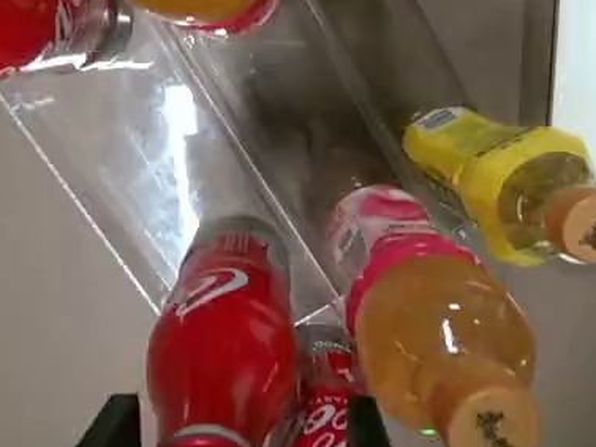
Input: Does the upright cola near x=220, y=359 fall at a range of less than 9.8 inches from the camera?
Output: Yes
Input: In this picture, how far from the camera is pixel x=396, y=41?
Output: About 17.4 inches.
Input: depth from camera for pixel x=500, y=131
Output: Somewhere near 13.5 inches.
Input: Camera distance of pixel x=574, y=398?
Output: Maybe 20.5 inches.
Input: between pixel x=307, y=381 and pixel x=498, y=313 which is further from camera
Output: Pixel x=307, y=381 is further away.
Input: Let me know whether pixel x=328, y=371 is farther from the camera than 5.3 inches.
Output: Yes
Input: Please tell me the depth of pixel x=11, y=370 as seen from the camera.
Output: Looks like 19.2 inches.
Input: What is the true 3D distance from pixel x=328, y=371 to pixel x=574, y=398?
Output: My estimate is 13.3 inches.
